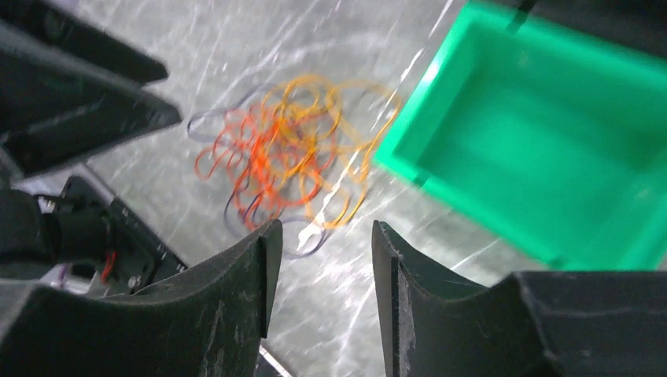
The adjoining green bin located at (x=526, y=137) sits 20.2 centimetres from the gripper's fingertips.
